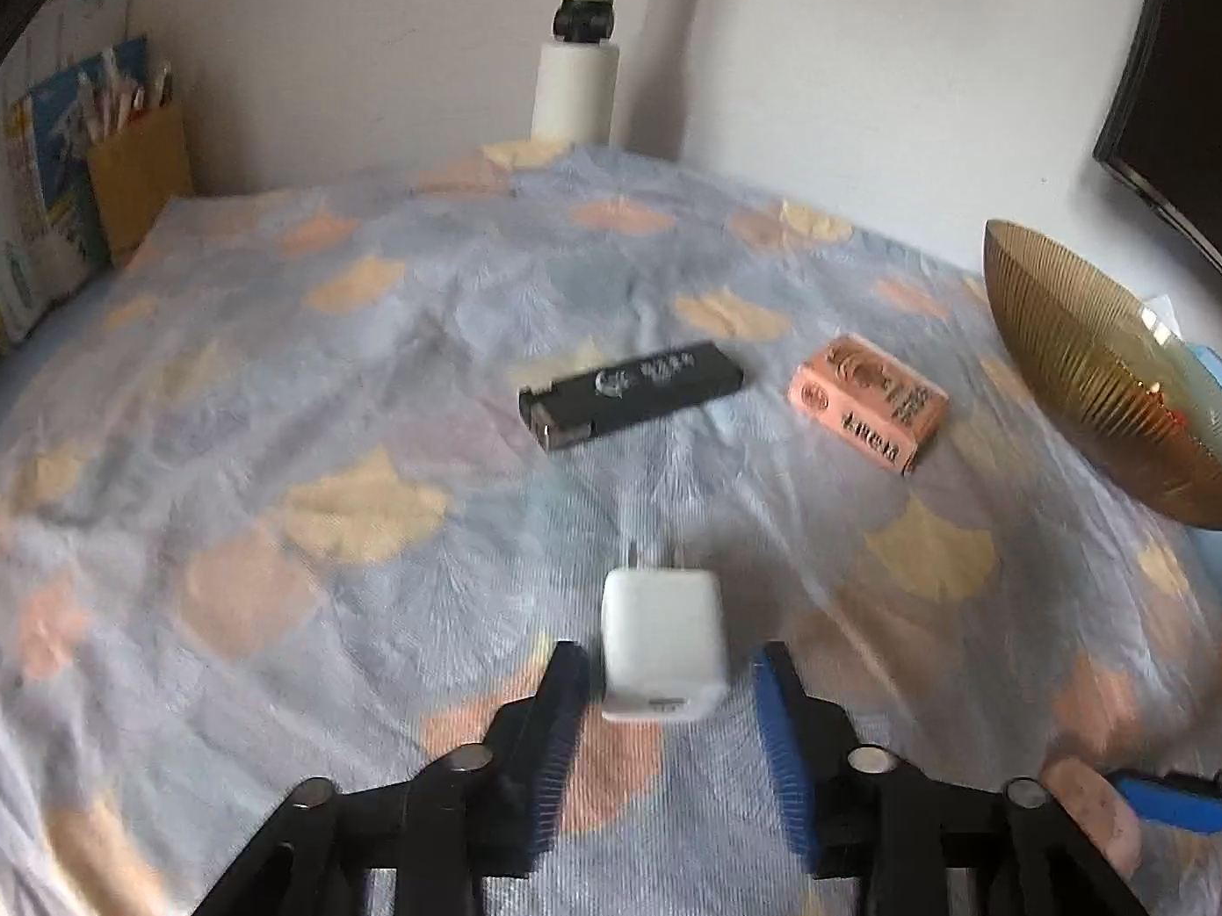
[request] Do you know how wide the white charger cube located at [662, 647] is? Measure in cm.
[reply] roughly 2.8cm
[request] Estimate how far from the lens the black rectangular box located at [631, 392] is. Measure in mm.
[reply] 179mm from the camera.
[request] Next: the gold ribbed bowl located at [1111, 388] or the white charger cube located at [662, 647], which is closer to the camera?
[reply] The white charger cube sits closer.
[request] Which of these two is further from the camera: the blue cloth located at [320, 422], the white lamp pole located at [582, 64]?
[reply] I think the white lamp pole.
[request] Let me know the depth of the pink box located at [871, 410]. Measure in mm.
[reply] Roughly 185mm.
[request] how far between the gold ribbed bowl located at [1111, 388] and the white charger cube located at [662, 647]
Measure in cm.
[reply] My estimate is 21.9cm.
